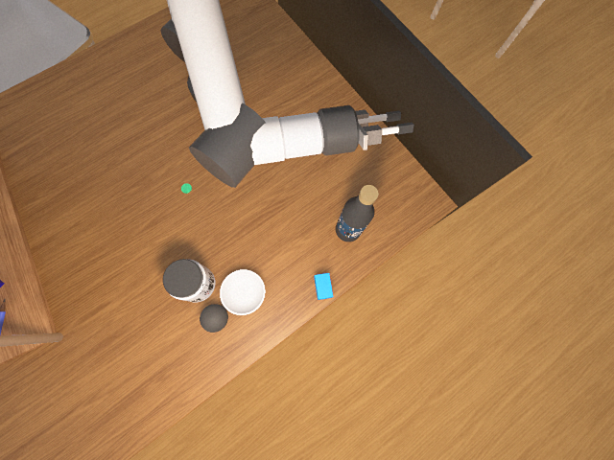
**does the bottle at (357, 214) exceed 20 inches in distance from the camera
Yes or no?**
Yes.

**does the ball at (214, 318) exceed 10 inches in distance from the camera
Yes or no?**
Yes.

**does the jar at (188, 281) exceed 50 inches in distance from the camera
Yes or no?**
No.

